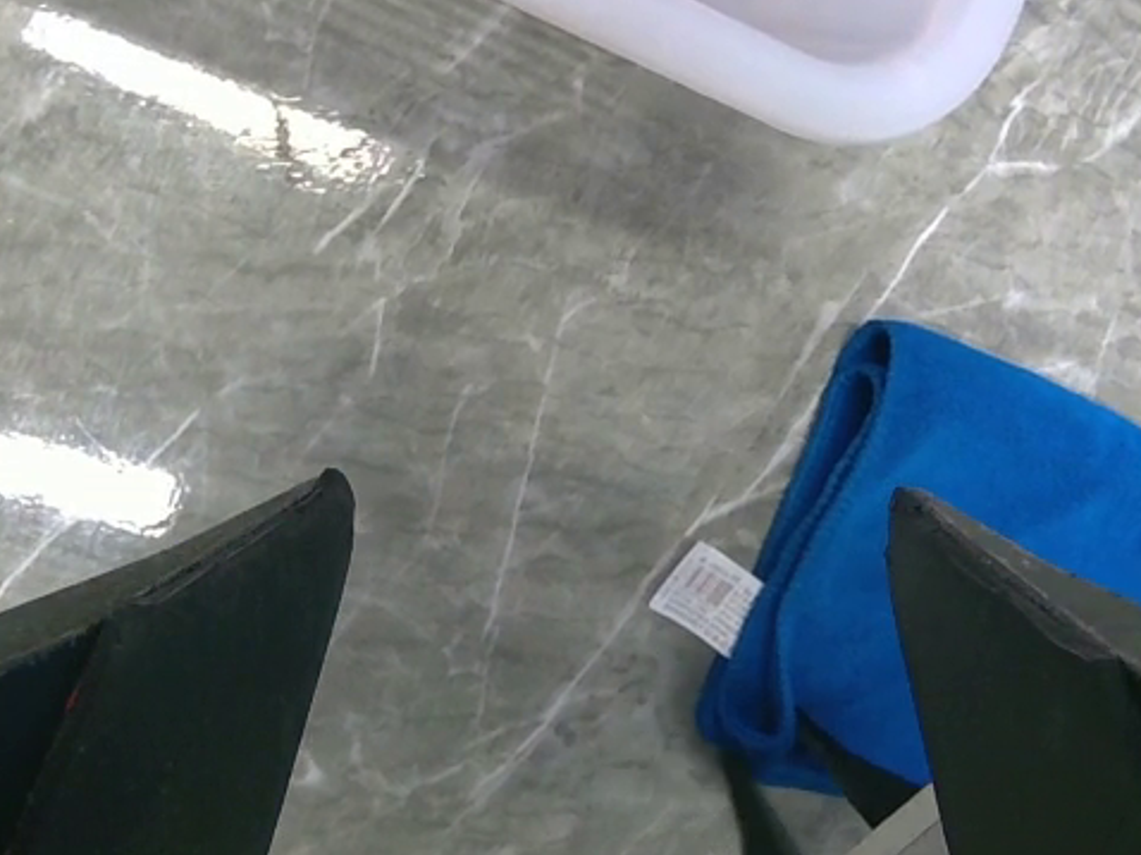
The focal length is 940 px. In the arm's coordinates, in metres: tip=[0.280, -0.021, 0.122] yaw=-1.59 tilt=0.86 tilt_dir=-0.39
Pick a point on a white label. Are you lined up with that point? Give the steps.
White label: pixel (707, 595)
Spot straight below the gripper: (472, 418)
Offset right in the picture ≈ 0.072 m
Offset up in the picture ≈ -0.057 m
Picture right, in the arm's axes = (cos(yaw), sin(yaw)) = (cos(-1.59), sin(-1.59)) = (-0.019, -1.000)
Picture up, in the arm's axes = (-sin(yaw), cos(yaw)) = (1.000, -0.019)
Move = offset right × picture right + offset up × picture up = 0.072 × (-0.019, -1.000) + (-0.057) × (1.000, -0.019) = (-0.058, -0.071) m
Target = tip + move = (0.280, -0.021) + (-0.058, -0.071) = (0.222, -0.092) m
Distance to move = √((-0.058)² + (-0.071)²) = 0.092 m
Lined up (within 0.02 m)? 0.092 ≥ 0.02, so no
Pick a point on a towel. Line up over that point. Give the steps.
Towel: pixel (1099, 495)
Spot straight below the gripper: (472, 418)
Offset right in the picture ≈ 0.223 m
Offset up in the picture ≈ -0.035 m
Picture right, in the arm's axes = (cos(yaw), sin(yaw)) = (cos(-1.59), sin(-1.59)) = (-0.019, -1.000)
Picture up, in the arm's axes = (-sin(yaw), cos(yaw)) = (1.000, -0.019)
Move = offset right × picture right + offset up × picture up = 0.223 × (-0.019, -1.000) + (-0.035) × (1.000, -0.019) = (-0.039, -0.222) m
Target = tip + move = (0.280, -0.021) + (-0.039, -0.222) = (0.241, -0.243) m
Distance to move = √((-0.039)² + (-0.222)²) = 0.225 m
Already lined up (within 0.02 m)? 0.225 ≥ 0.02, so no
